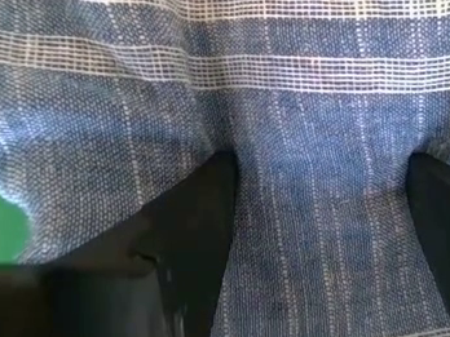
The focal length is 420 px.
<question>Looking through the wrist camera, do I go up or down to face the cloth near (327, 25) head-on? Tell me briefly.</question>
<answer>Shift up.</answer>
